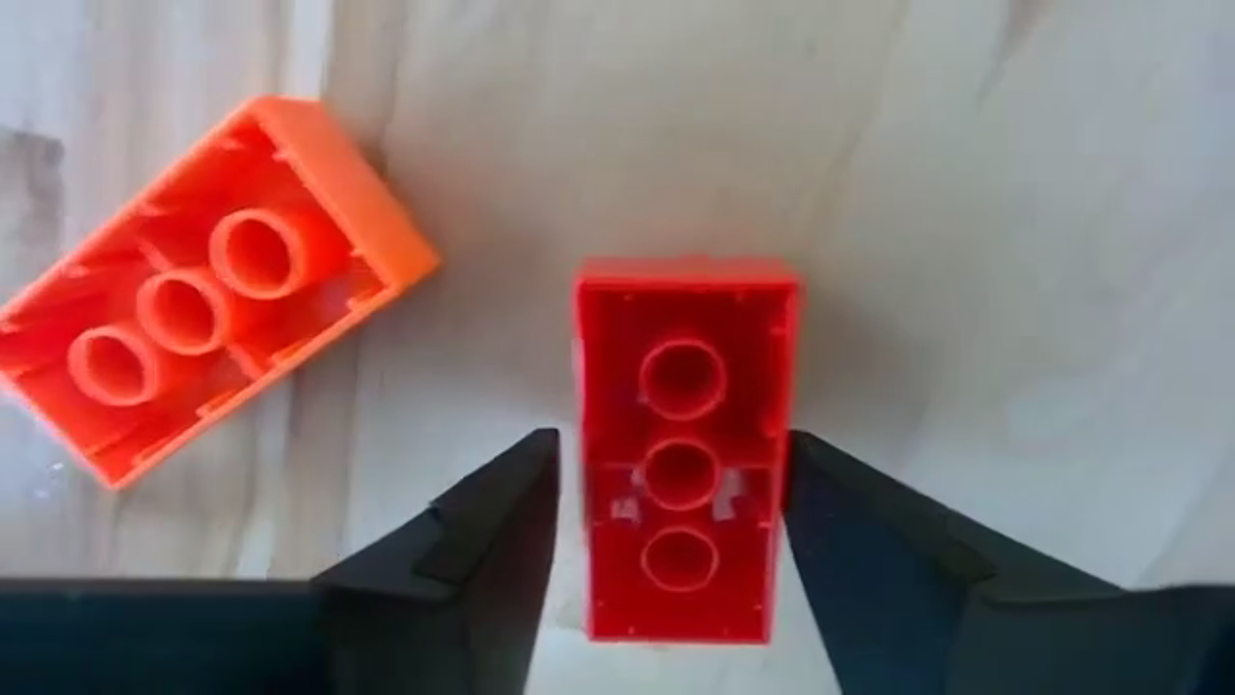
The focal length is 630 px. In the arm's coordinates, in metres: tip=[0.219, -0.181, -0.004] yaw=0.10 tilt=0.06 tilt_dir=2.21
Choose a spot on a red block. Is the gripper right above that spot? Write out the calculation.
Red block: at (686, 444)
Where the gripper would land: (680, 462)
Error right in the picture ≈ -0.001 m
Error up in the picture ≈ 0.010 m
Picture right, in the arm's axes = (cos(yaw), sin(yaw)) = (cos(0.10), sin(0.10)) = (0.995, 0.100)
Picture up, in the arm's axes = (-sin(yaw), cos(yaw)) = (-0.100, 0.995)
Move = error right * picture right + error up * picture up = -0.001 * (0.995, 0.100) + 0.010 * (-0.100, 0.995) = (-0.002, 0.010) m
Target = tip + move = (0.219, -0.181) + (-0.002, 0.010) = (0.217, -0.171) m
Distance to move = sqrt((-0.002)^2 + 0.010^2) = 0.010 m
Lined up (within 0.02 m)? 0.010 < 0.02, so yes
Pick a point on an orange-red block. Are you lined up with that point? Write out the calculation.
Orange-red block: at (203, 290)
Where the gripper would land: (680, 462)
Error right in the picture ≈ -0.073 m
Error up in the picture ≈ 0.032 m
Picture right, in the arm's axes = (cos(yaw), sin(yaw)) = (cos(0.10), sin(0.10)) = (0.995, 0.100)
Picture up, in the arm's axes = (-sin(yaw), cos(yaw)) = (-0.100, 0.995)
Move = error right * picture right + error up * picture up = -0.073 * (0.995, 0.100) + 0.032 * (-0.100, 0.995) = (-0.076, 0.025) m
Target = tip + move = (0.219, -0.181) + (-0.076, 0.025) = (0.143, -0.156) m
Distance to move = sqrt((-0.076)^2 + 0.025^2) = 0.080 m
Lined up (within 0.02 m)? 0.080 >= 0.02, so no
